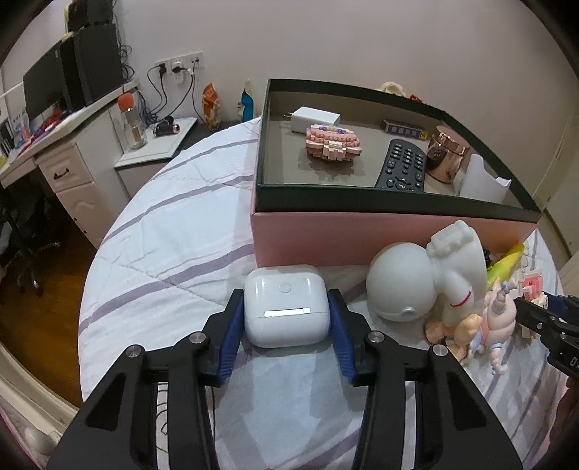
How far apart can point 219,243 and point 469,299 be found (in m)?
0.147

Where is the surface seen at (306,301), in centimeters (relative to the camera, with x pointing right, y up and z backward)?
(1.1, -3.0, -10.3)

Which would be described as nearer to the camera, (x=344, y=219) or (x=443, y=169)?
(x=344, y=219)

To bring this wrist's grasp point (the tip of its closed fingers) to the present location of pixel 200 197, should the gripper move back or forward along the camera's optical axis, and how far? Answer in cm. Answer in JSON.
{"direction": "forward", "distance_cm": 3.7}

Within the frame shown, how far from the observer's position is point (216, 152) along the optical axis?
21.1 cm

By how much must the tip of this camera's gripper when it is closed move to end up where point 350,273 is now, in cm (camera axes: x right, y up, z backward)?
(4.1, 1.3, -0.1)

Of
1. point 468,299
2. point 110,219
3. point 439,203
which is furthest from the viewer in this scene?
point 110,219

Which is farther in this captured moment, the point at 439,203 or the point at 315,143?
the point at 315,143

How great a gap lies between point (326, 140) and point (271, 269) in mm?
128

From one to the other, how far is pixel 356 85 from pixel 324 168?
3.352 feet

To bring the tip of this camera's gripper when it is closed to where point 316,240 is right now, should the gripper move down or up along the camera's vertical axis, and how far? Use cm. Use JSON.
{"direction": "up", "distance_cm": 3.3}

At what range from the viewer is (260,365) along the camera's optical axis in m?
0.096

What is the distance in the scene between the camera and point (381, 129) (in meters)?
0.273

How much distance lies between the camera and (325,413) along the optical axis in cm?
8.1

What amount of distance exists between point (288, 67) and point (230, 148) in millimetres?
914

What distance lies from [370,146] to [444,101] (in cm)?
126.3

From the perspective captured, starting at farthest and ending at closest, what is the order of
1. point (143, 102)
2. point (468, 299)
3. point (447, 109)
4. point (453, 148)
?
point (447, 109) > point (143, 102) > point (453, 148) > point (468, 299)

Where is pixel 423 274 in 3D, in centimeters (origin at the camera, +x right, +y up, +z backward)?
(6.5, -1.7, -8.9)

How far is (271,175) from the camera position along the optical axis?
185 millimetres

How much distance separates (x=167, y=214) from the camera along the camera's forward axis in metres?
0.154

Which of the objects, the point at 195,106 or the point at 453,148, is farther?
the point at 195,106

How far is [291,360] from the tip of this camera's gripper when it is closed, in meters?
0.041

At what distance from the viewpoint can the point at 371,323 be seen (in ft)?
0.365

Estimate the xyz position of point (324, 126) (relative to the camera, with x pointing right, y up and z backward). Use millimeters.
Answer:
(40, 111, -201)

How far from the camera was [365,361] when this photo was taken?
0.065 meters

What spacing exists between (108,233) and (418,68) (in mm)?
1366

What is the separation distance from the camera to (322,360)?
99mm
